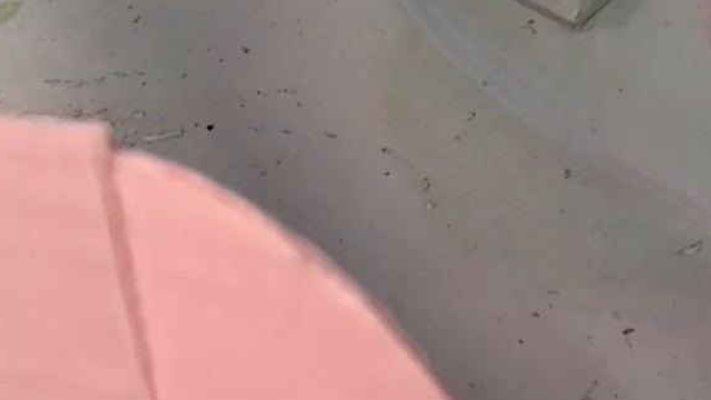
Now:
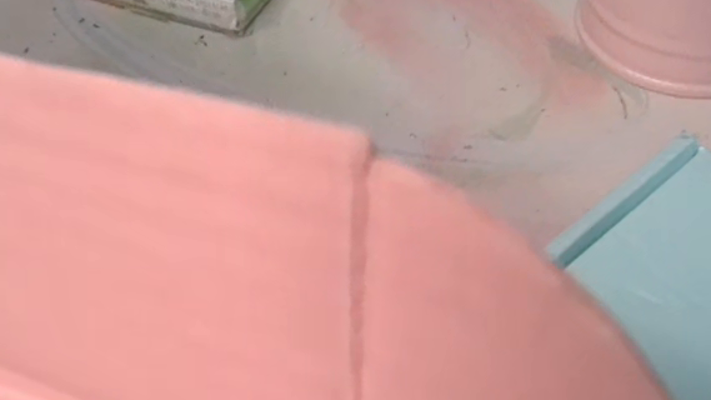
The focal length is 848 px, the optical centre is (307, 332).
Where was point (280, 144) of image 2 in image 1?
moved
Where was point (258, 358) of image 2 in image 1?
moved
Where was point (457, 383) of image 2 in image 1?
moved
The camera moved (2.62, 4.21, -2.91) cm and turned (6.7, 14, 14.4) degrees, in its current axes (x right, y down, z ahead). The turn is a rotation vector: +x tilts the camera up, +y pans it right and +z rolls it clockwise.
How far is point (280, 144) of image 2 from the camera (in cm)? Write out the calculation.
In image 1: it moved, so can't triangulate
Depth by eye ≈ 6.8 cm
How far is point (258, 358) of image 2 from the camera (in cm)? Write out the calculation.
In image 1: it moved, so can't triangulate
Depth by eye ≈ 8.1 cm
